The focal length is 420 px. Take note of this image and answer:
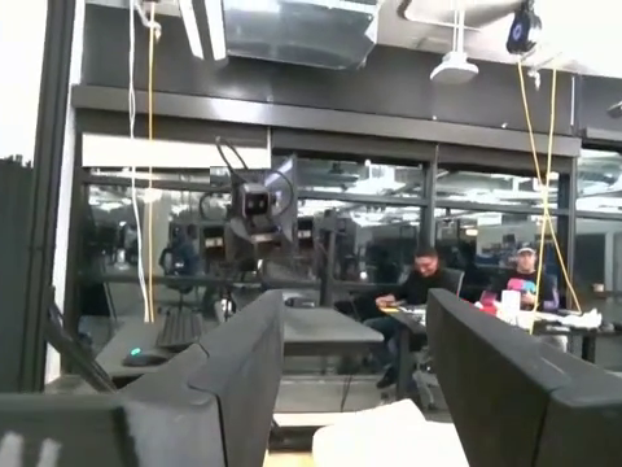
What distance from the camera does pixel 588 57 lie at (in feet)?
12.324

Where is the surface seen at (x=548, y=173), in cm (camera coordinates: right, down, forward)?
(245.1, -62.1, 424.4)

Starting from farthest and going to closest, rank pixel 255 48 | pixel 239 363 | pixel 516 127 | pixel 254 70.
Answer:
1. pixel 516 127
2. pixel 254 70
3. pixel 255 48
4. pixel 239 363

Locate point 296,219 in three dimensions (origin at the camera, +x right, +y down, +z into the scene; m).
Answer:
(-0.024, -0.023, 0.698)

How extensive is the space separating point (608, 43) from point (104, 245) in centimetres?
465.2

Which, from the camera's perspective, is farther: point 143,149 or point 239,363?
point 143,149

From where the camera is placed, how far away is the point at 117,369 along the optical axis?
3.425 feet

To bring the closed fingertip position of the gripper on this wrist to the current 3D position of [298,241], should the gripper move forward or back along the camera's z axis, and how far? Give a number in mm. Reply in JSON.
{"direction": "forward", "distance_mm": 582}

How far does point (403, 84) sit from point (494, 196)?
1525 mm

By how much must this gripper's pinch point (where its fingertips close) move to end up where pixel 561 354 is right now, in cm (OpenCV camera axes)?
(2.9, 0.2, -3.9)

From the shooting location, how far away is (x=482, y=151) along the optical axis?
4.124 meters

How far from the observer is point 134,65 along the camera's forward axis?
3428 millimetres

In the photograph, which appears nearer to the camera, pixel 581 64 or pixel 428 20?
pixel 428 20

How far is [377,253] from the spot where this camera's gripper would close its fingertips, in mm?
4122

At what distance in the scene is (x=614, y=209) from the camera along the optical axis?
14.546 ft

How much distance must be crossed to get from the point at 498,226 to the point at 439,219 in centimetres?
64.0

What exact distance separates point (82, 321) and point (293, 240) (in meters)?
3.596

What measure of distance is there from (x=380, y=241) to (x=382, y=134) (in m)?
1.057

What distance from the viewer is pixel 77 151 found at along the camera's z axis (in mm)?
3548

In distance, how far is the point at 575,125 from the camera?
4.197 meters

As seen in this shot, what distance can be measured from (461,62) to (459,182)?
83.33 inches

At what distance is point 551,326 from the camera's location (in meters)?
2.739

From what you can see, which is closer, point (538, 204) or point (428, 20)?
point (428, 20)

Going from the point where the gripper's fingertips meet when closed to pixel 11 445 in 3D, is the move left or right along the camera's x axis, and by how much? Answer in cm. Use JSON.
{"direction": "left", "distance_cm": 3.9}

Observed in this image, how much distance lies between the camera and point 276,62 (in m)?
3.604

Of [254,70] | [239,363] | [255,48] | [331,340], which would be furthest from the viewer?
[254,70]

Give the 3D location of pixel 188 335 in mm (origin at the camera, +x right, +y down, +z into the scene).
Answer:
(-379, 316, 1313)
